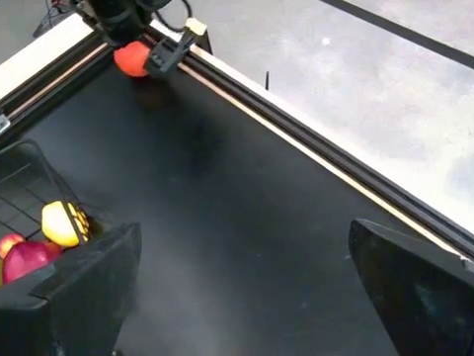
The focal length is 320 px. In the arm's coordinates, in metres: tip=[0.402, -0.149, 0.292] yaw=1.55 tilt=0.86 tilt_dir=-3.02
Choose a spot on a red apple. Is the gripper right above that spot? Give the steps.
Red apple: at (3, 245)
Where the gripper would land: (270, 316)
Gap right in the picture ≈ -0.345 m
Gap up in the picture ≈ 0.085 m
Picture right, in the arm's axes = (cos(yaw), sin(yaw)) = (cos(1.55), sin(1.55)) = (0.021, 1.000)
Picture up, in the arm's axes = (-sin(yaw), cos(yaw)) = (-1.000, 0.021)
Move = gap right * picture right + gap up * picture up = -0.345 * (0.021, 1.000) + 0.085 * (-1.000, 0.021) = (-0.092, -0.343) m
Goal = tip + move = (0.402, -0.149) + (-0.092, -0.343) = (0.310, -0.492) m
Distance to move = sqrt((-0.092)^2 + (-0.343)^2) = 0.355 m
Lined up (within 0.02 m)? 0.355 >= 0.02, so no
